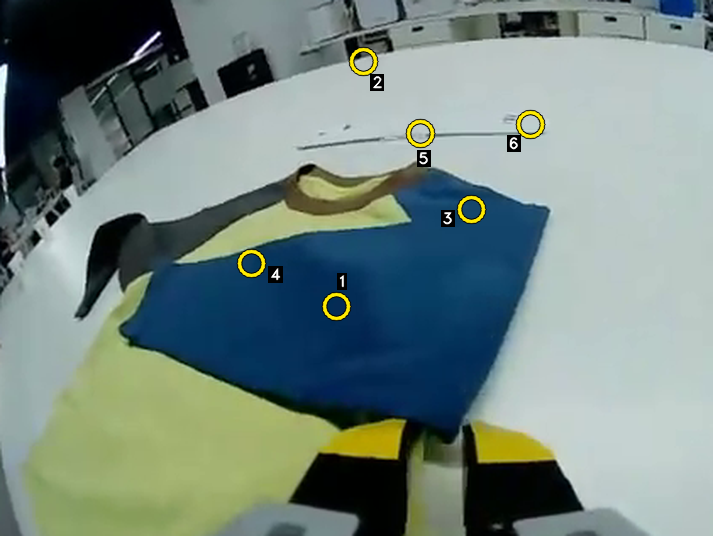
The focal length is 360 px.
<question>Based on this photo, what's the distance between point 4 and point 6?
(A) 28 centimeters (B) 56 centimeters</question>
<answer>(A)</answer>
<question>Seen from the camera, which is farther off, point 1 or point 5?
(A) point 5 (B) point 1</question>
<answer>(A)</answer>
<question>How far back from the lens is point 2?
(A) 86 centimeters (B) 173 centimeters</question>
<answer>(A)</answer>
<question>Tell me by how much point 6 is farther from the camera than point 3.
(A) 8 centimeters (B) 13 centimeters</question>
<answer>(A)</answer>
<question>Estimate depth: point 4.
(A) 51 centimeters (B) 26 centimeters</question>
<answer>(B)</answer>
